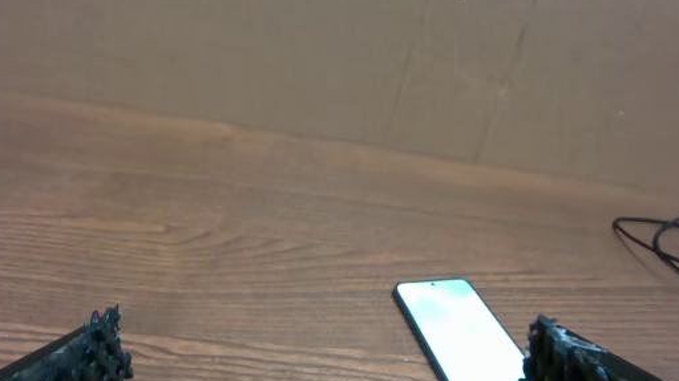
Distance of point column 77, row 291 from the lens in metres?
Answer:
0.298 meters
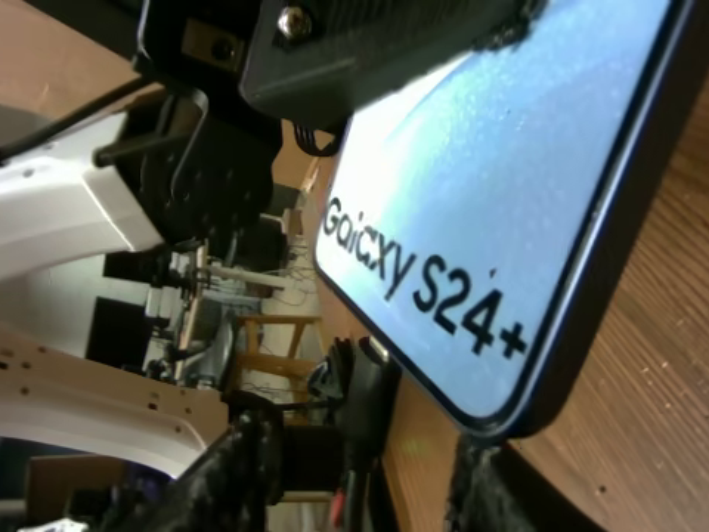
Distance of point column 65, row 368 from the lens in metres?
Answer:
0.348 meters
